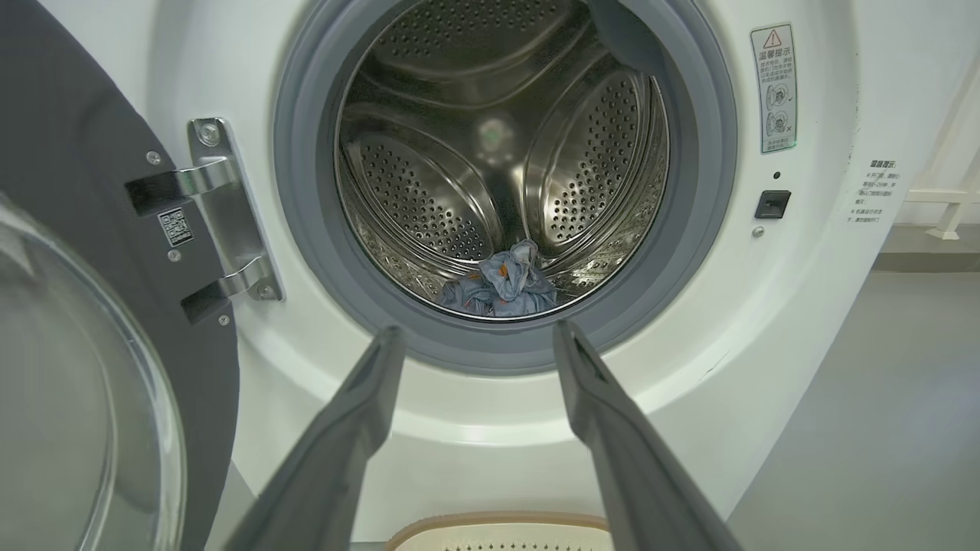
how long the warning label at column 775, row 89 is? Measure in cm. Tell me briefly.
8.3 centimeters.

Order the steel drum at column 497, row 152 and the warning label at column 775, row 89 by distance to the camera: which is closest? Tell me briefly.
Closer: the warning label

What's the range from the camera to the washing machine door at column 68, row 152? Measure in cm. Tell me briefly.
It's roughly 15.8 centimeters from the lens.

